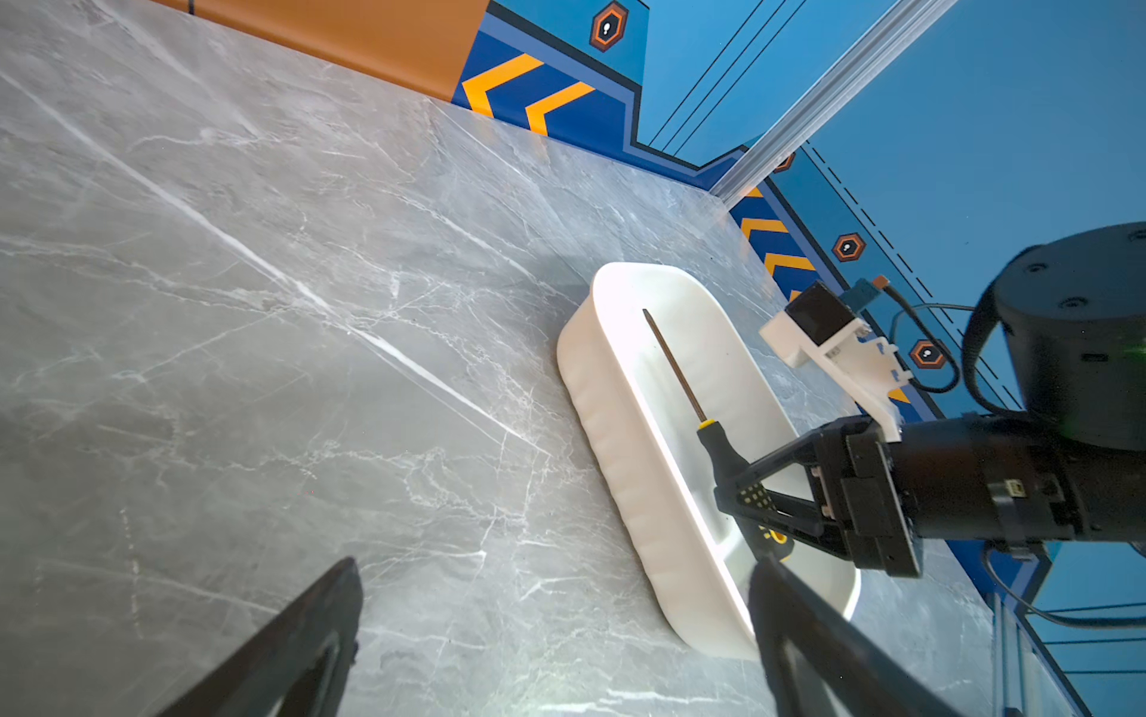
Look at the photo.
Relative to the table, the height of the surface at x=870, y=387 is 138 mm.
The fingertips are 118 mm off the table.
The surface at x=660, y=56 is 115 mm above the table.
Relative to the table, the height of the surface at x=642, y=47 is 112 mm.
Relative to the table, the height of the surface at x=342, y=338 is 0 mm.
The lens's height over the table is 207 mm.
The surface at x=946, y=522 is 137 mm above the table.
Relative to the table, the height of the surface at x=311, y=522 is 0 mm.
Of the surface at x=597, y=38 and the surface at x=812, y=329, the surface at x=597, y=38 is lower.
